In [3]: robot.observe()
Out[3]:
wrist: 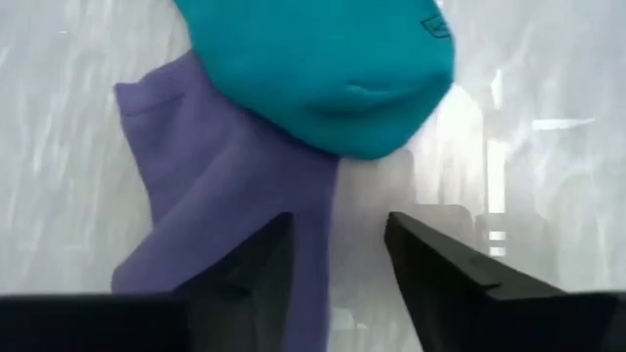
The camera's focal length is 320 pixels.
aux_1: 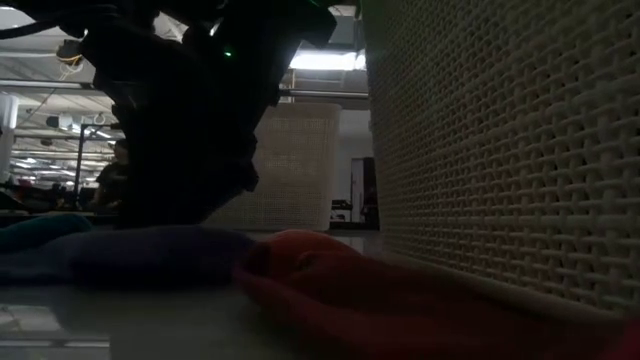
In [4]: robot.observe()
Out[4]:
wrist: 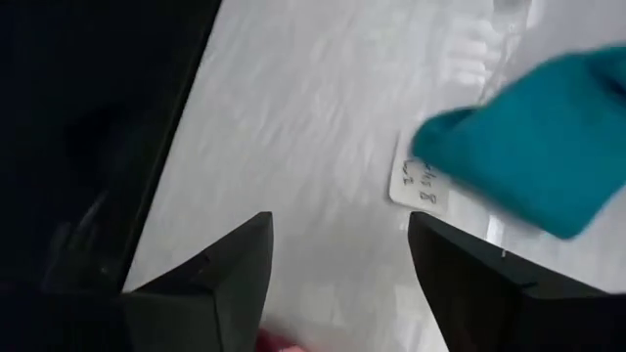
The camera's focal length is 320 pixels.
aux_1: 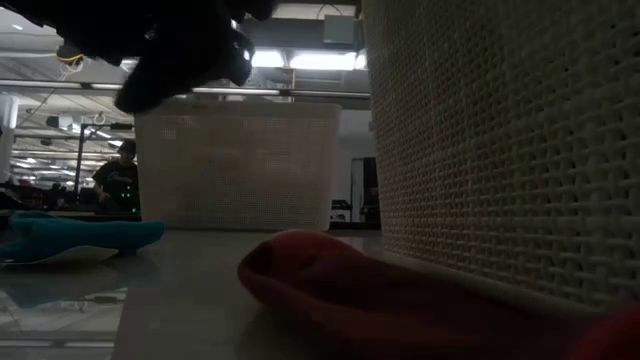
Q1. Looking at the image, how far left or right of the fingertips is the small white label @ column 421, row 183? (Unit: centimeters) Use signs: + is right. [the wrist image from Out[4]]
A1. 5.5

